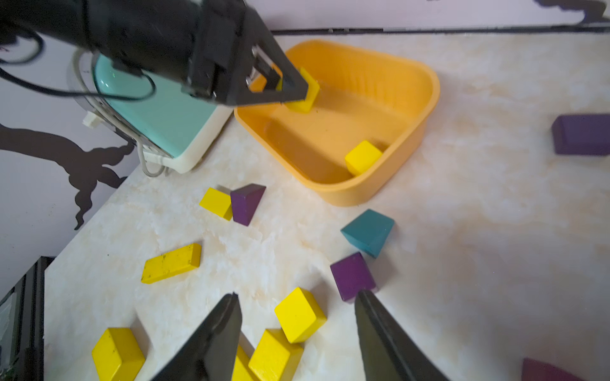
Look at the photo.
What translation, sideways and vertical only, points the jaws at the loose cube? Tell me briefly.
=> Needs 0.001 m to the right and 0.088 m down to point at the loose cube.
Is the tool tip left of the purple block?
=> Yes.
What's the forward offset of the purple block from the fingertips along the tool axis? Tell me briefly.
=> 0.067 m ahead.
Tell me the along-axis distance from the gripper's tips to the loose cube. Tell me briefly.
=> Roughly 0.054 m.
